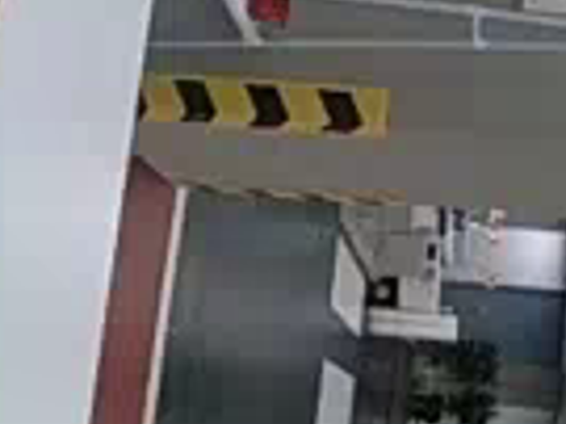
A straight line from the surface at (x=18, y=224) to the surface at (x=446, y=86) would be 183 centimeters long.
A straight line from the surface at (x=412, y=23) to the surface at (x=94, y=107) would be 178 centimeters long.
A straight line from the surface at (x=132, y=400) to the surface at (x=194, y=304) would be 66 centimeters long.
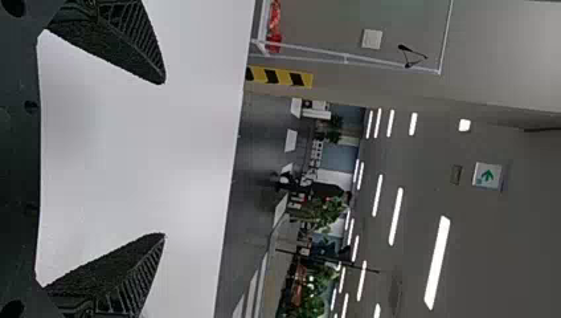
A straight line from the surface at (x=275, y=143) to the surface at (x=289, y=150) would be 177 centimeters long.
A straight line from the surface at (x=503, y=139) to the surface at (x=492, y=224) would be 85 centimeters long.
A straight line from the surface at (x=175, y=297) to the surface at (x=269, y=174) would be 496 centimeters long.
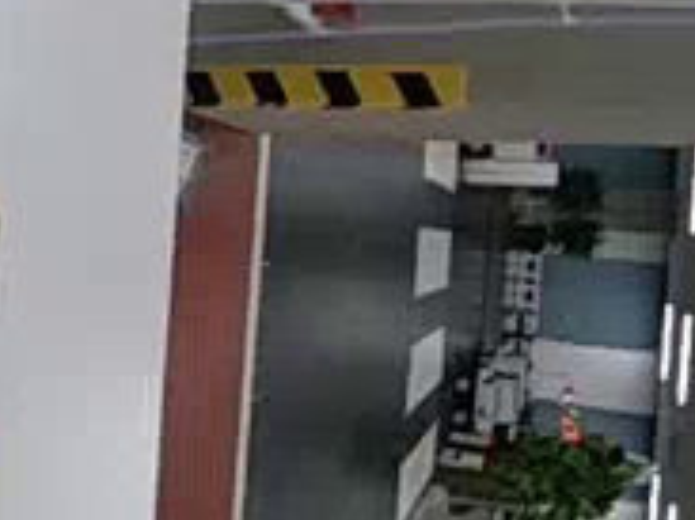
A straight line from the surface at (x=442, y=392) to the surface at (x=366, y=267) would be 386 centimeters long.
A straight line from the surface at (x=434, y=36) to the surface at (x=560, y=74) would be 29 centimeters long.
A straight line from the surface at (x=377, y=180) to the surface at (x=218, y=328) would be 241 centimeters long.
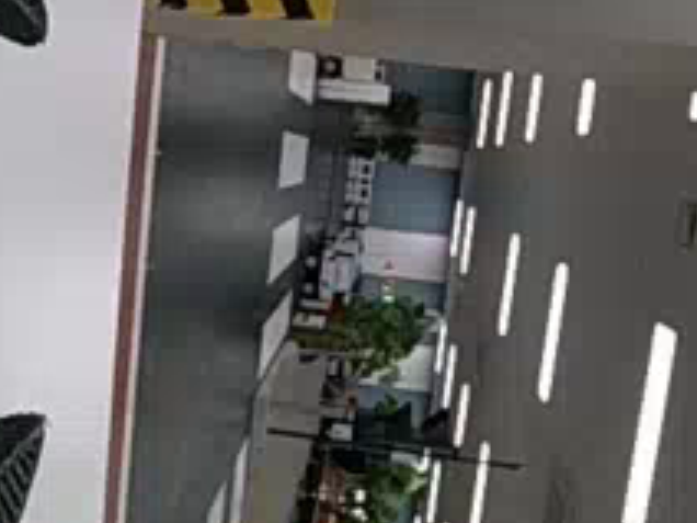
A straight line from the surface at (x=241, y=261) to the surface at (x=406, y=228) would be 659 centimeters long.
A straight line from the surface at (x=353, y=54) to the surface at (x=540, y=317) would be 496 centimeters long.
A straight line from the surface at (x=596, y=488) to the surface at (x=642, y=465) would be 95 centimeters long.
